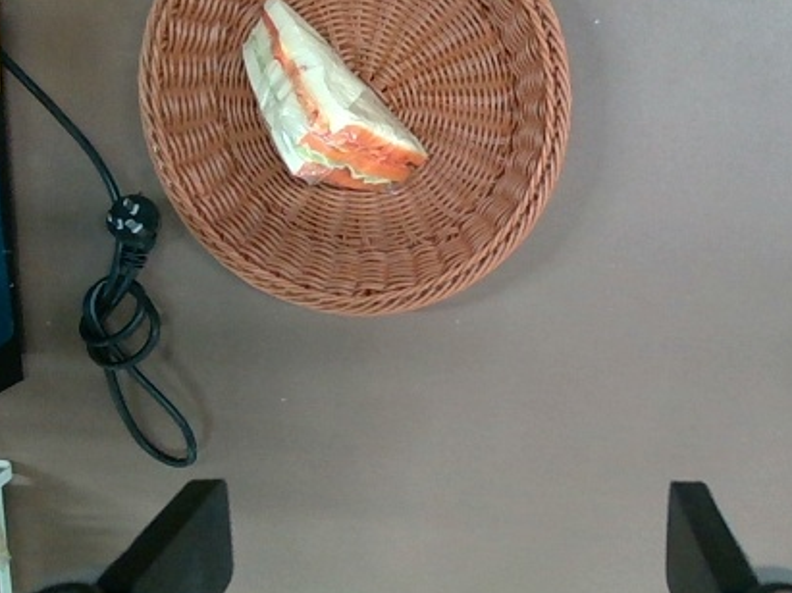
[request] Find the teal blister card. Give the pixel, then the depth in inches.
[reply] I can't tell, because I don't see any teal blister card.
